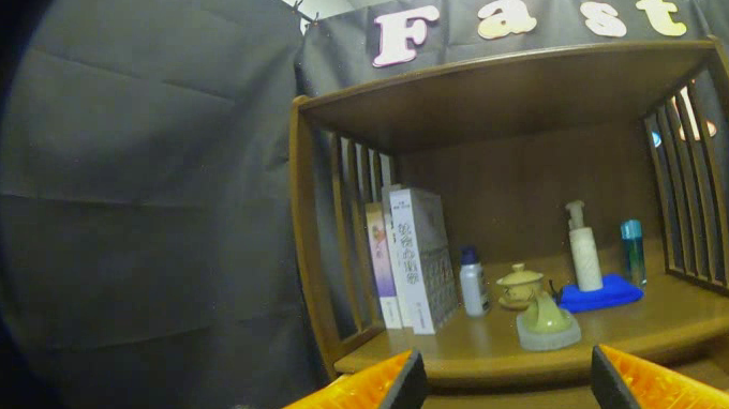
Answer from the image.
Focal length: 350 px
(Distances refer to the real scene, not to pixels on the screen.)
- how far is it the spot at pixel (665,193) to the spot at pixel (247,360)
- 1092 millimetres
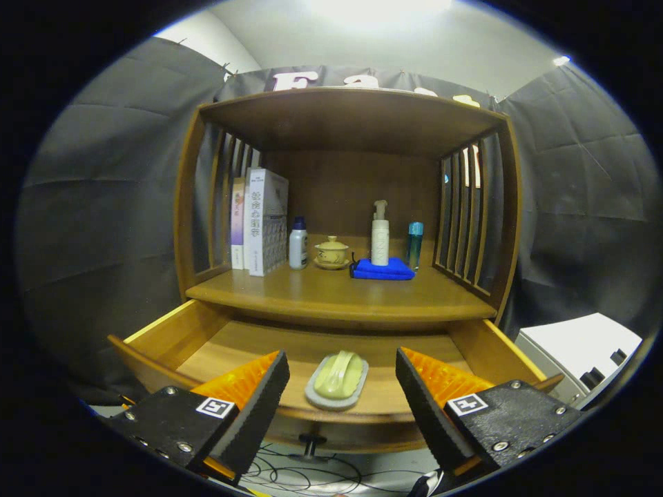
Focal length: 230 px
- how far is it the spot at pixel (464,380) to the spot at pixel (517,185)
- 313 millimetres
